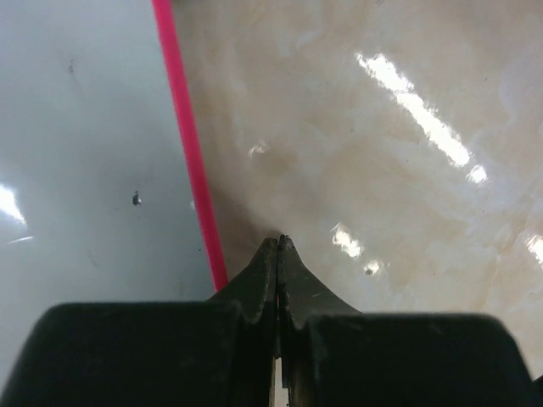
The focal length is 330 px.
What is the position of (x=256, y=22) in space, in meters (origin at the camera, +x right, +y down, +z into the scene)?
(-0.008, -0.073, 0.132)

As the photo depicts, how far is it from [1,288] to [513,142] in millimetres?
249

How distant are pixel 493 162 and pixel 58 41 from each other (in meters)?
0.190

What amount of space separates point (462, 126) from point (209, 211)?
0.115 meters

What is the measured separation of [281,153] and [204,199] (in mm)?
40

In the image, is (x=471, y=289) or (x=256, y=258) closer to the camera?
(x=256, y=258)

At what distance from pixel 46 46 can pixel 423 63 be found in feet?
0.513

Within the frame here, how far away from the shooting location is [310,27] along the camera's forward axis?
13.2 cm

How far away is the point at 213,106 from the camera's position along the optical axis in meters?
0.140

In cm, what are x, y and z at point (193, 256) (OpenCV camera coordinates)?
(-3.9, 2.5, 15.6)

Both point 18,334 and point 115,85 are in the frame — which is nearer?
point 115,85

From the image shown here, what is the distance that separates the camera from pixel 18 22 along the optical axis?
0.445 feet

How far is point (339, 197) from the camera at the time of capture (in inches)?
5.77

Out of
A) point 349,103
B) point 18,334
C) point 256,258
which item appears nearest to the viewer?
point 256,258

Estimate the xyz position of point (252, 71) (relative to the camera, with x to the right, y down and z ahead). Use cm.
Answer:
(-1.0, -5.5, 13.6)

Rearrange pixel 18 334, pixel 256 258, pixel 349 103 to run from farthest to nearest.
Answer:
pixel 18 334, pixel 349 103, pixel 256 258

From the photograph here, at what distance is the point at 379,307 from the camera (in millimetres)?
158

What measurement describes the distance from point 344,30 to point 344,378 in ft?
0.432

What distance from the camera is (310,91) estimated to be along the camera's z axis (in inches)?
5.40

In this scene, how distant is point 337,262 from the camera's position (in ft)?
0.503

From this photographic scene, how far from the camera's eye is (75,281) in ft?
0.532

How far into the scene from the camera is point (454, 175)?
14.2cm

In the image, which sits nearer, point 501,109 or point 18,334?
point 501,109
